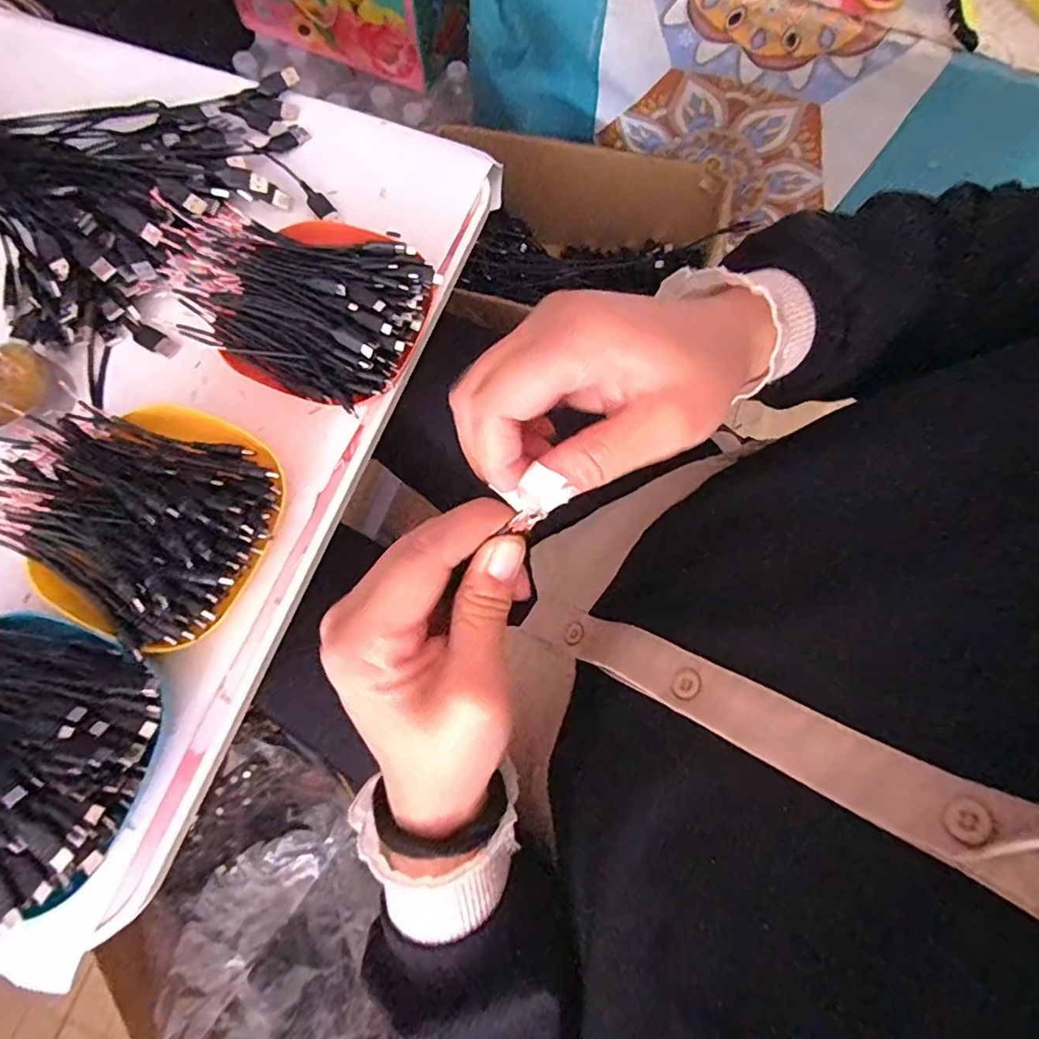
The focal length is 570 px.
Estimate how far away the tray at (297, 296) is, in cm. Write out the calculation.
Edge pixels: (161, 242), (431, 299)
True size ~ 19.3 cm
Apparent size = sqrt((431 - 161)**2 + (299 - 242)**2) = 276 px
Depth = focal length * true size / apparent size = 570 * 19.3 / 276 = 39.9 cm
